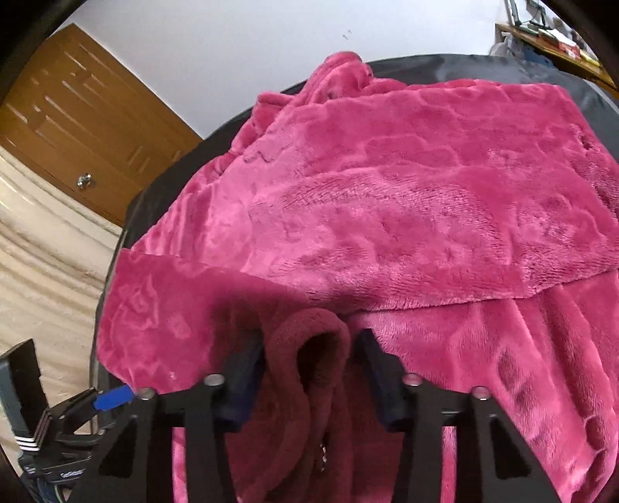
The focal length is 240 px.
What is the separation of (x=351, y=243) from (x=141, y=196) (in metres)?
0.570

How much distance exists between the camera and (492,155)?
0.098 m

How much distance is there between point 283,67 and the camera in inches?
36.88

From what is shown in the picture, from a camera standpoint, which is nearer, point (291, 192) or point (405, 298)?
point (405, 298)

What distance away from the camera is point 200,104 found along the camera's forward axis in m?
1.122

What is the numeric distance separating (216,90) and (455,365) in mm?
1608

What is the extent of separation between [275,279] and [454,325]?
9.1 cm

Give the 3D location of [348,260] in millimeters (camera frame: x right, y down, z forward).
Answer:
(17, -5, 109)

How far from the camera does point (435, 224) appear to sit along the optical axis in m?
0.097

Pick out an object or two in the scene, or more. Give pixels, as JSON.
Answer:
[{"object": "knob", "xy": [83, 180]}]

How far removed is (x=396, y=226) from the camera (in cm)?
10.4

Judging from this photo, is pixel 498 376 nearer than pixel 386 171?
Yes

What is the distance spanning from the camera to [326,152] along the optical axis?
5.22 inches

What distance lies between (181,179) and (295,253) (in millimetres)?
330

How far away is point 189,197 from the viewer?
0.213 m

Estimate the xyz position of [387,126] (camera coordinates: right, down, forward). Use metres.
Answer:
(0.047, -0.091, 0.124)

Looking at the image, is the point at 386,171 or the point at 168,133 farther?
the point at 168,133

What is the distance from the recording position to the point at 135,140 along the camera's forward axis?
93.1 cm
